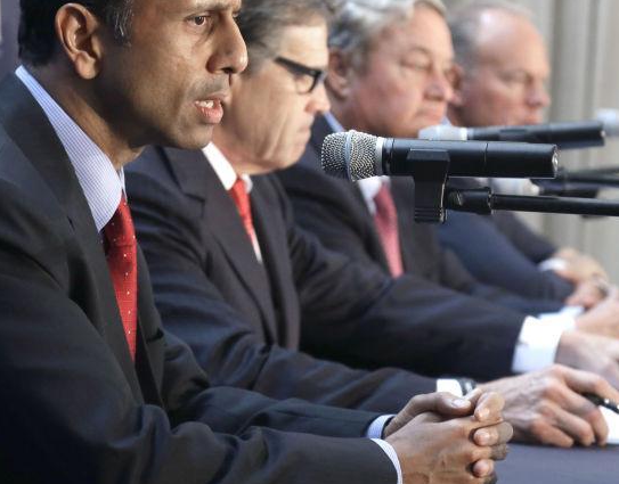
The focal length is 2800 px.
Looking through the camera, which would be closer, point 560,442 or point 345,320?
point 560,442

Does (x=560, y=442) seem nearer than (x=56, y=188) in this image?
No

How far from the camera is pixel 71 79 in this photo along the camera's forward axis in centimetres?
371

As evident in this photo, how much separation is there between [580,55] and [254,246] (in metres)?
6.05

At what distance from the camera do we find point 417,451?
3526 millimetres

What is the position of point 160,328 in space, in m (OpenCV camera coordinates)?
(-0.22, 0.12, 4.05)

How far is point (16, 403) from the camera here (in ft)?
10.1

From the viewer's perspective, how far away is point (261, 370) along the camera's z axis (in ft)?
15.6

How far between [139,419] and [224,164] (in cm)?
228

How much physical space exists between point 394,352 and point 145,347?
2.36m

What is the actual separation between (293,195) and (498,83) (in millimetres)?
2813

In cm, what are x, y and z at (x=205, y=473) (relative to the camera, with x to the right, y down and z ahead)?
(-12, 27, 323)

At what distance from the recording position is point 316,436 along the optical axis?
3.46 m

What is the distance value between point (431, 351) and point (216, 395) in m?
2.06

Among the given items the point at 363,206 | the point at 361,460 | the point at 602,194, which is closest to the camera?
the point at 361,460

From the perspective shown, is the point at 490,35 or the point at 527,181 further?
the point at 490,35

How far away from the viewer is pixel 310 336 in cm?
640

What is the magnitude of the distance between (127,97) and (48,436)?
0.74 m

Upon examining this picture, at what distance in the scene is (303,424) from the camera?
3965 millimetres

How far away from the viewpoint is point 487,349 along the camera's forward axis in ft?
19.6

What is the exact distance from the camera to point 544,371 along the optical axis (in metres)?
4.49

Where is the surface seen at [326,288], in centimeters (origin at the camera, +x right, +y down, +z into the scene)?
(4, 10, 628)

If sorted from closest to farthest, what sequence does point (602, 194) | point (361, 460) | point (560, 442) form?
1. point (361, 460)
2. point (560, 442)
3. point (602, 194)
